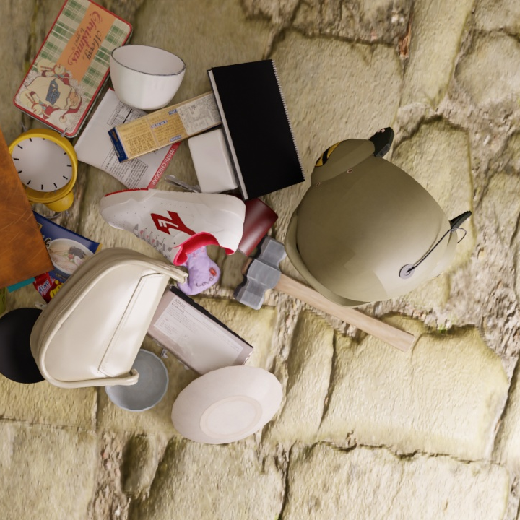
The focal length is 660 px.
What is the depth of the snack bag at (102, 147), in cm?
107.1
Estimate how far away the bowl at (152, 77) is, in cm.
102.1
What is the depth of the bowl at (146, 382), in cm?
111.0
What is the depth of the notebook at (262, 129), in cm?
105.5
